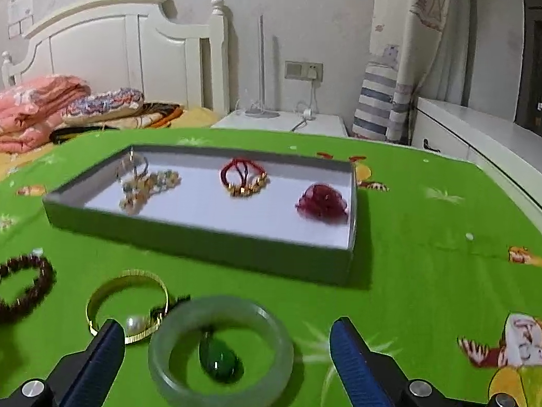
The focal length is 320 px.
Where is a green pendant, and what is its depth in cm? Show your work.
Position in the image: (220, 359)
Endpoints: (205, 374), (230, 347)
Size in pixels = √((230 − 205)² + (374 − 347)²) = 37 px
Physical size ≈ 2.0 cm
Depth = focal length × physical size / size in pixels = 320 × 2.0 / 37 = 17.3 cm
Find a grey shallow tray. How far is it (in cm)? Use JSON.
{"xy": [205, 239], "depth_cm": 23.1}
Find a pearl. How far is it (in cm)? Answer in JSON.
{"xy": [134, 324], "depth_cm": 18.4}
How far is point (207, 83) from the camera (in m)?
1.387
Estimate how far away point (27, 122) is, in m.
1.175
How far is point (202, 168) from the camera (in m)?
0.389
